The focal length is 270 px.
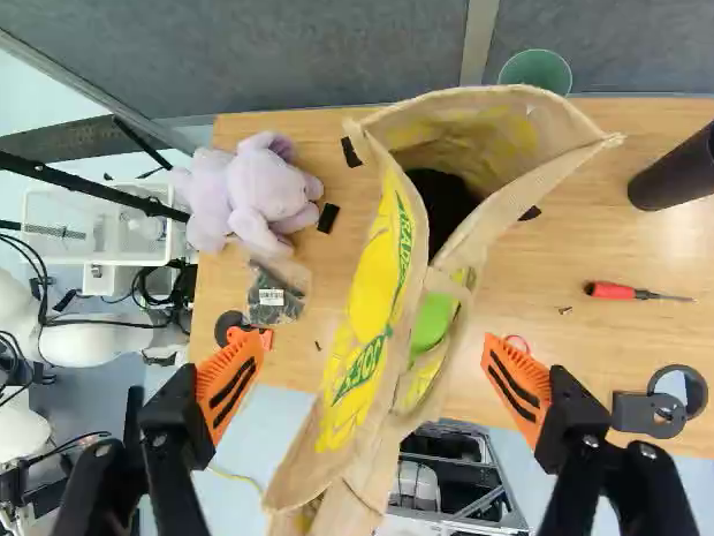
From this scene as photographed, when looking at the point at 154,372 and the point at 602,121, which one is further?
the point at 154,372

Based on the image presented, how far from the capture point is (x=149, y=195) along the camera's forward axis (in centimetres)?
71.7

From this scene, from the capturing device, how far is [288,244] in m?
0.554

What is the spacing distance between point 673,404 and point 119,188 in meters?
1.227

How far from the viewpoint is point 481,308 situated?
1.625ft

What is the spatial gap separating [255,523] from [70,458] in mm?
1310

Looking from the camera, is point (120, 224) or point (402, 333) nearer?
point (402, 333)

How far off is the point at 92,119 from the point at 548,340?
2.696m

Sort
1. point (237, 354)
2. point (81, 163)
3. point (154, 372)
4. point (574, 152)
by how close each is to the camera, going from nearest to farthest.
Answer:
point (237, 354)
point (574, 152)
point (154, 372)
point (81, 163)

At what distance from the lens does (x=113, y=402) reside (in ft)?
5.319

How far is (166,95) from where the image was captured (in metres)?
0.696

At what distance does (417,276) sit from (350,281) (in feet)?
1.101

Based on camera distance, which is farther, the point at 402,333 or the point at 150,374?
the point at 150,374

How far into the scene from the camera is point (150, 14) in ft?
1.579

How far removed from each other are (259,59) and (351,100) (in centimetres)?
19.4

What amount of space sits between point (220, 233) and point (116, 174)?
1738 mm

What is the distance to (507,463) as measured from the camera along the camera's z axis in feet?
3.474

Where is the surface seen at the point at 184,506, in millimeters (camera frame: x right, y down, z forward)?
(-53, 74, 83)

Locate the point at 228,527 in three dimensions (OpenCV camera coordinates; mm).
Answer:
(-653, 1321, 1354)

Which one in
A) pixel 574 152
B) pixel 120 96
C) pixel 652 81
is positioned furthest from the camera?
pixel 120 96

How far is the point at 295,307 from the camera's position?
58.0 centimetres

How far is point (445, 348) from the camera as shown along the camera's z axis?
43.7 centimetres

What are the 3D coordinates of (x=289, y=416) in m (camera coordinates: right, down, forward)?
(-0.324, 0.725, 1.323)
